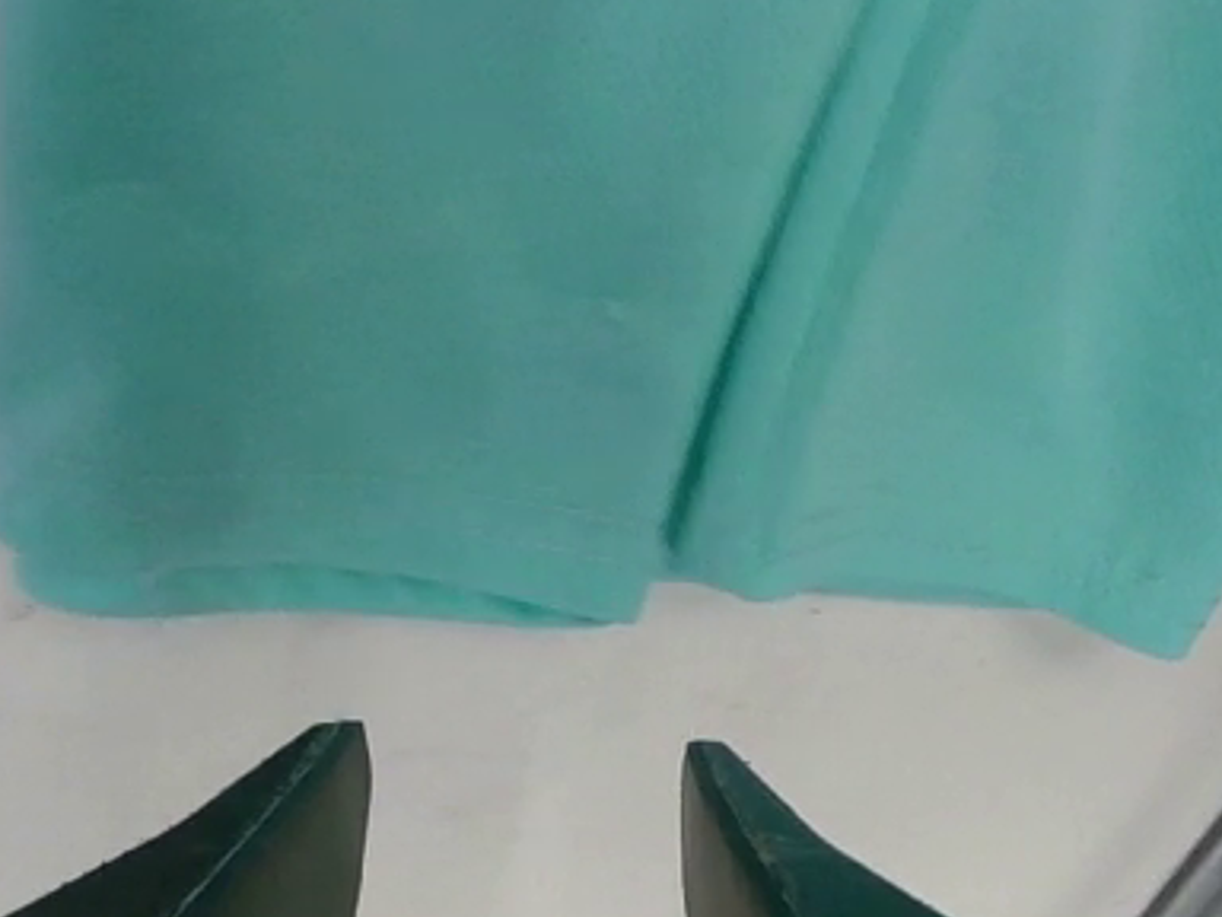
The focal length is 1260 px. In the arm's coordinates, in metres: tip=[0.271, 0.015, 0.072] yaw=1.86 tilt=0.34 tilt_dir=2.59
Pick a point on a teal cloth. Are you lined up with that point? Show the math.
Teal cloth: pixel (520, 234)
Spot straight below the gripper: (433, 493)
Offset right in the image: about 0.015 m
Offset up in the image: about 0.040 m
Image right, in the arm's axes = (cos(yaw), sin(yaw)) = (cos(1.86), sin(1.86)) = (-0.285, 0.958)
Image up, in the arm's axes = (-sin(yaw), cos(yaw)) = (-0.958, -0.285)
Move = offset right * image right + offset up * image up = 0.015 * (-0.285, 0.958) + 0.040 * (-0.958, -0.285) = (-0.043, 0.003) m
Target = tip + move = (0.271, 0.015) + (-0.043, 0.003) = (0.228, 0.018) m
Distance to move = sqrt((-0.043)^2 + 0.003^2) = 0.043 m
Lined up (within 0.02 m)? 0.043 >= 0.02, so no
